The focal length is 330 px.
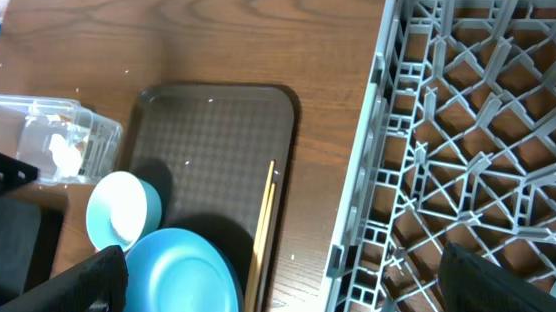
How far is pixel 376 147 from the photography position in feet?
1.15

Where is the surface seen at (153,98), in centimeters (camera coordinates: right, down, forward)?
(-21.2, -9.9, 55.9)

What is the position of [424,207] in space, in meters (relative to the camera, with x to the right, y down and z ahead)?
(0.162, 0.057, 0.354)

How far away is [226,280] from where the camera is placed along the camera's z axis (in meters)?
0.43

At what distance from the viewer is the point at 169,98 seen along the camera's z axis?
0.55 meters

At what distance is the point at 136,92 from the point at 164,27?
12.8 centimetres

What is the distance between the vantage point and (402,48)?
39.1cm

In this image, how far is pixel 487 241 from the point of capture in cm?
32.4

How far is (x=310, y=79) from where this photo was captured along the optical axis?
0.45 m

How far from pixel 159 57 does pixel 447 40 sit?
0.46 m

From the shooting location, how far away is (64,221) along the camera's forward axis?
589 mm

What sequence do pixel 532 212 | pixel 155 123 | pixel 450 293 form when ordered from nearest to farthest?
pixel 450 293 < pixel 532 212 < pixel 155 123

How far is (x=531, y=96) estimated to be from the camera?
335 millimetres

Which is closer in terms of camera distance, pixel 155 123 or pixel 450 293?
pixel 450 293

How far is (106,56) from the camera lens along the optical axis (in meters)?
0.64

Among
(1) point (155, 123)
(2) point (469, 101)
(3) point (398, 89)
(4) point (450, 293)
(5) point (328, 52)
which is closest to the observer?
(4) point (450, 293)

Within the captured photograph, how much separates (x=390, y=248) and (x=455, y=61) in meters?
0.23

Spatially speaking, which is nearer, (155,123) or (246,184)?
(246,184)

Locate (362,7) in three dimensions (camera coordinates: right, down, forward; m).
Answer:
(0.117, -0.205, 0.443)

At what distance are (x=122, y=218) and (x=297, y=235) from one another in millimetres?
288

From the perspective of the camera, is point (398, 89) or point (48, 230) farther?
point (48, 230)

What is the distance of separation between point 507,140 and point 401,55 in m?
0.15

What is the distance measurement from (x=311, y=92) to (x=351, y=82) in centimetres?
5.6
